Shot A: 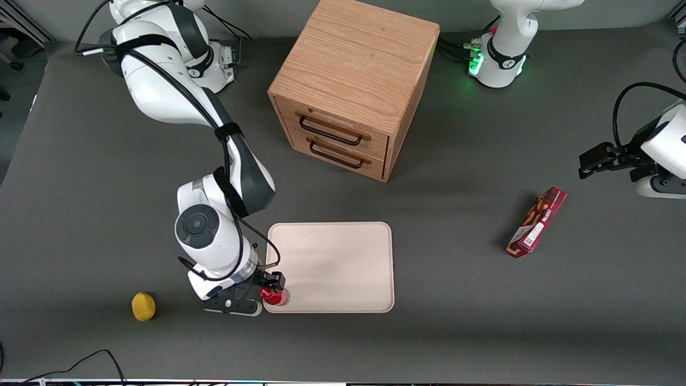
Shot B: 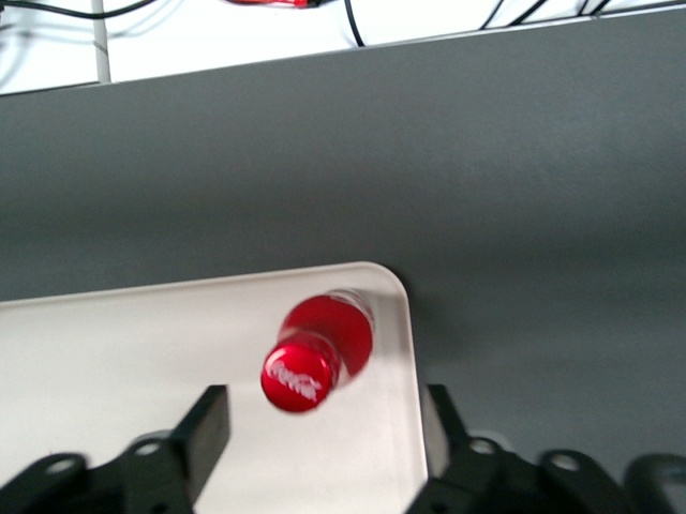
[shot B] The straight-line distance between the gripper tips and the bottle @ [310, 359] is 20 millimeters.
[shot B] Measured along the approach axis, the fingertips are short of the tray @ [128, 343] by 172 millimeters.
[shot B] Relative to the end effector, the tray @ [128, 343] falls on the left.
